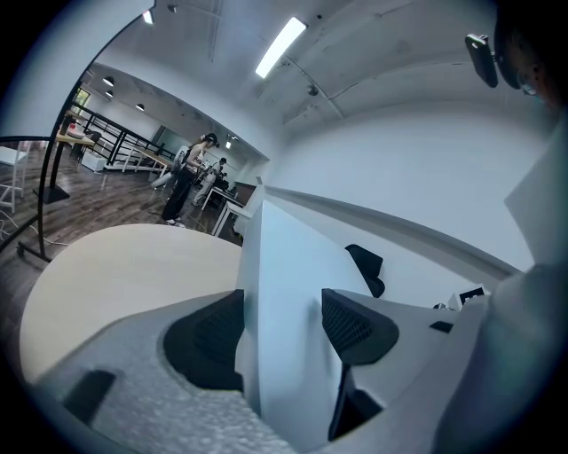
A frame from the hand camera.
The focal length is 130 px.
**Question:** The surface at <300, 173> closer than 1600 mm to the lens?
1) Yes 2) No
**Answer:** 2

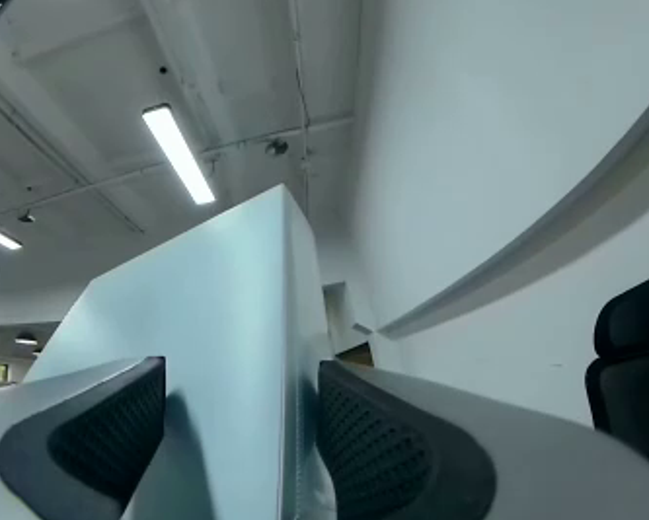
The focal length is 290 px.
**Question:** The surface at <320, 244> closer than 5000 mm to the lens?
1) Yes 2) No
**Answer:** 1

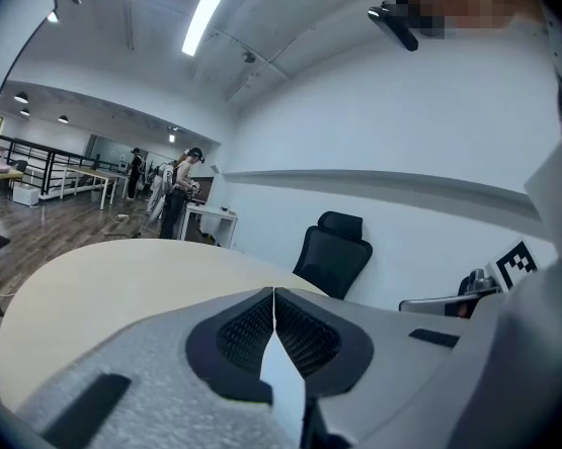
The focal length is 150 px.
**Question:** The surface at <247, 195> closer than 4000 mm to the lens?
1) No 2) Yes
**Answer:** 2

